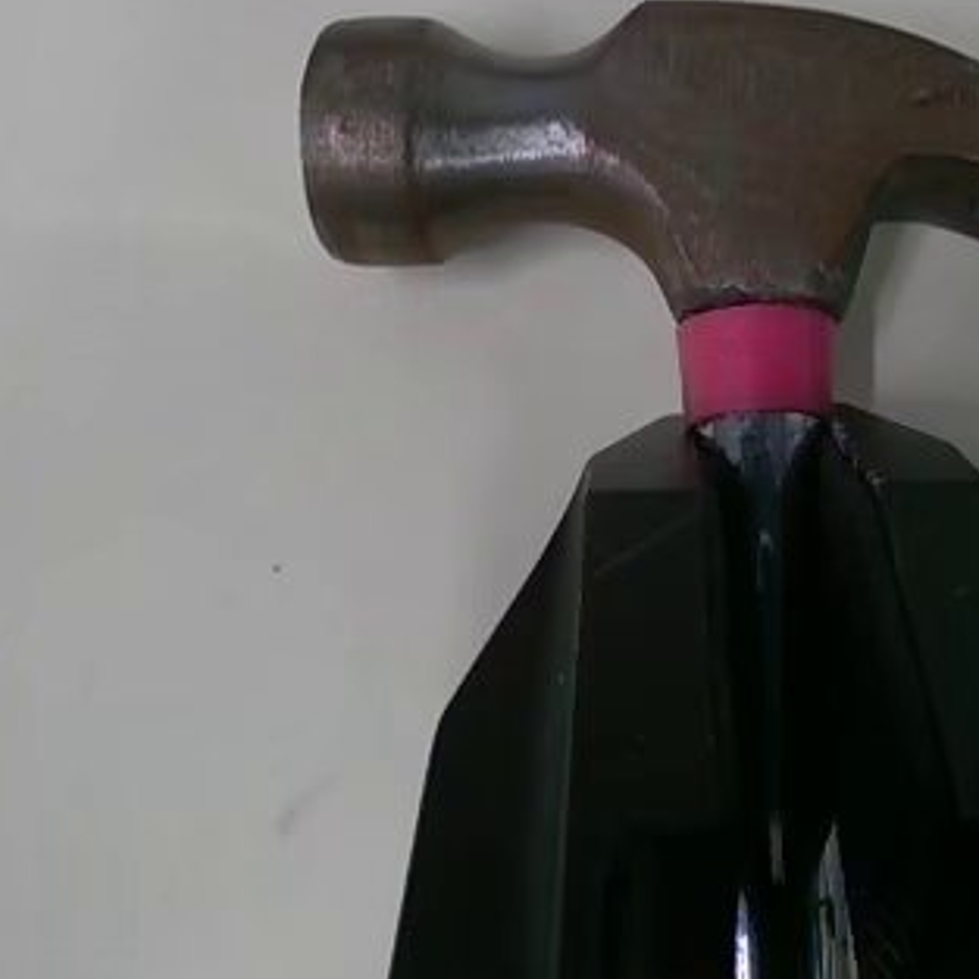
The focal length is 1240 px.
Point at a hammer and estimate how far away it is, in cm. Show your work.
Position in the image: (742, 186)
Edge pixels: (776, 6), (801, 412)
Size in the image = √((801 − 776)² + (412 − 6)²) = 407 px
True size ≈ 3.2 cm
Distance = focal length × true size ÷ size in the image = 1240 × 3.2 ÷ 407 = 9.7 cm
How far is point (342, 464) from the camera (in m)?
0.106
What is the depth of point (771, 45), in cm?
9.5
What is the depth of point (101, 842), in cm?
10.1
